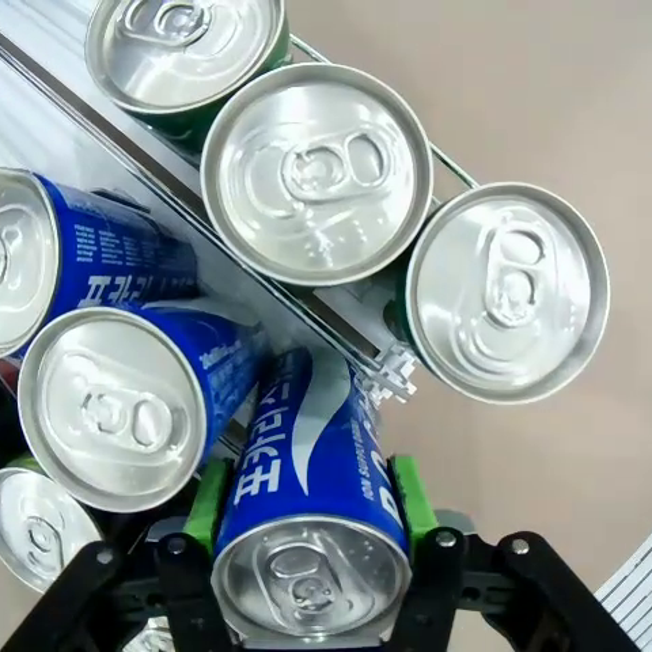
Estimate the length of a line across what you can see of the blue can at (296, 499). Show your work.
True span ≈ 4.3 cm
Opposite edges: (226, 499), (394, 499)
Apparent span = 394 - 226 = 168 px
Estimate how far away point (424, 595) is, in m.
0.085
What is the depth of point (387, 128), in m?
0.105
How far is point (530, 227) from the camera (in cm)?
10.4
